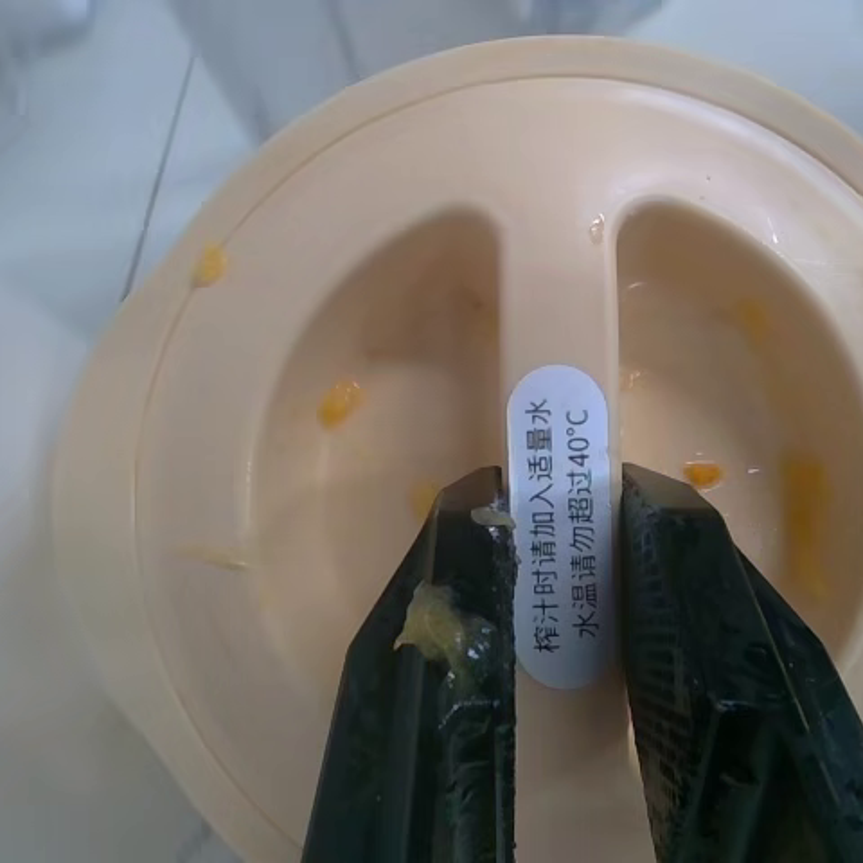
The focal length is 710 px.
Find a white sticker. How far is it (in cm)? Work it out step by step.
Pixel: (561, 522)
Edges: (554, 365), (569, 688)
Apparent size = sqrt((569 - 554)**2 + (688 - 365)**2) = 323 px
True size ~ 4.1 cm
Distance from the camera = focal length * true size / apparent size = 710 * 4.1 / 323 = 9.0 cm
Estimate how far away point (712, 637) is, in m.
0.07
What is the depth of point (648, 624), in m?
0.08
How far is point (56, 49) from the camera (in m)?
0.38
